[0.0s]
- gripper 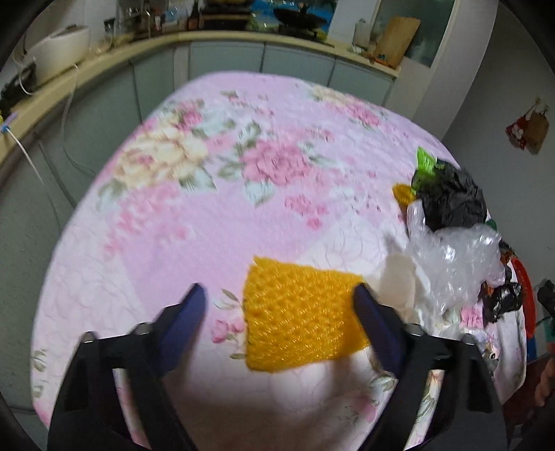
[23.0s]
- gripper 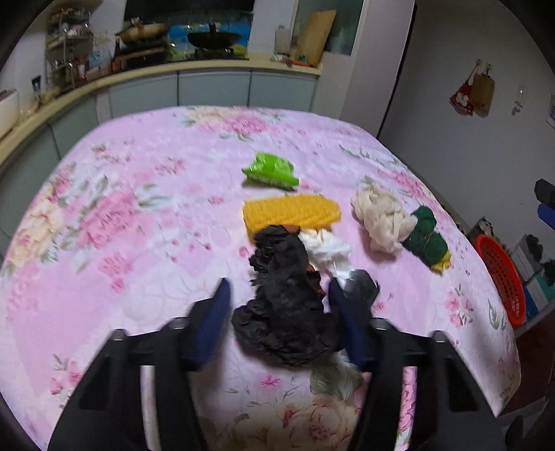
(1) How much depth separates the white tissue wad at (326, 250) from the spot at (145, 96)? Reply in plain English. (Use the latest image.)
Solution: It's 573 millimeters deeper.
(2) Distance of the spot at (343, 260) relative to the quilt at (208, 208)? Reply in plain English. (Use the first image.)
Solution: Looks like 114 millimeters.
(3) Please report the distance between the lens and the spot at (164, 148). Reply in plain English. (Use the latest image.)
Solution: It's roughly 259 millimeters from the lens.
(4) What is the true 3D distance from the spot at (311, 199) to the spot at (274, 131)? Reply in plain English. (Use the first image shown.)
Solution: Just about 116 millimeters.
